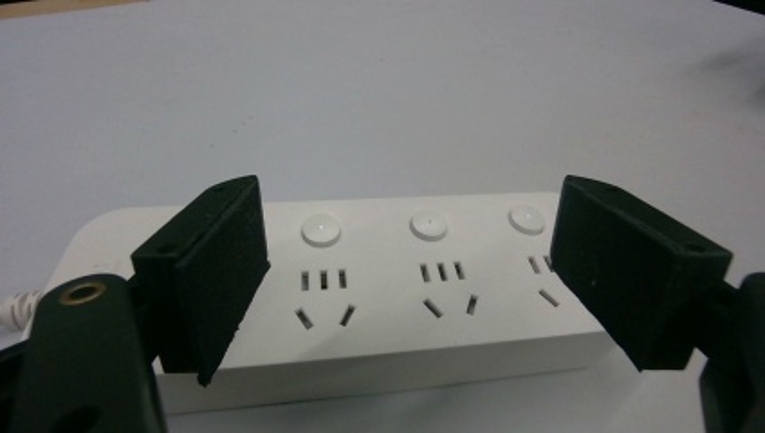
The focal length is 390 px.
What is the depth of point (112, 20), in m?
0.350
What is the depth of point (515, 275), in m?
0.145
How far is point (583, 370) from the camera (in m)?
0.153
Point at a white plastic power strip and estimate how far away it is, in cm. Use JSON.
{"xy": [412, 298], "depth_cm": 13.5}
